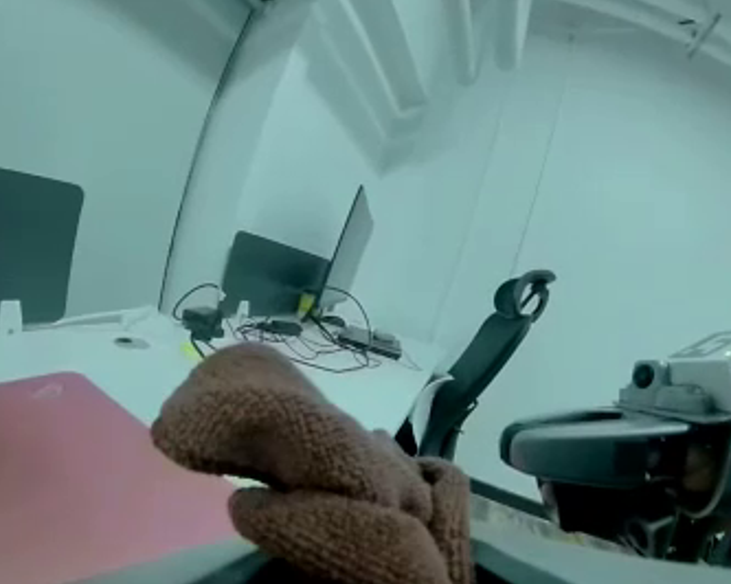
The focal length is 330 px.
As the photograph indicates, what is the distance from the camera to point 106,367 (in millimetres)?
414

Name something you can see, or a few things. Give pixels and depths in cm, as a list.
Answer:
- bunched brown cloth (319, 477): 6.0 cm

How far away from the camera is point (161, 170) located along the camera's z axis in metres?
0.884

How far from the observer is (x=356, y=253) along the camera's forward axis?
1261 millimetres

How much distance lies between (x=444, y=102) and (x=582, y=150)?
0.819 metres

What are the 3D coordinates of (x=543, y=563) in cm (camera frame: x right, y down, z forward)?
(4.1, 5.9, 5.3)

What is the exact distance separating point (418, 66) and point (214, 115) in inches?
43.38

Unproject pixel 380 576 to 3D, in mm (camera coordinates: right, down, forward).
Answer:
(3, 53, 48)

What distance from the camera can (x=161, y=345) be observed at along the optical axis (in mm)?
572

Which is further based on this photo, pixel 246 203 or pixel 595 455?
pixel 246 203

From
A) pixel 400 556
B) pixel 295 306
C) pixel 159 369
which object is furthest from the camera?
pixel 295 306

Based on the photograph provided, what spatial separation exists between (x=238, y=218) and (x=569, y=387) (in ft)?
5.711

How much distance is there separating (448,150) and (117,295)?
173.0 cm

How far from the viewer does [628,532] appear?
0.468 ft

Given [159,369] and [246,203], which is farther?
[246,203]

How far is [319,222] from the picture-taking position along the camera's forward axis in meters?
1.395

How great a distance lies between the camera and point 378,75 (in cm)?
152.2

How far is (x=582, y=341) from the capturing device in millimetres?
1561
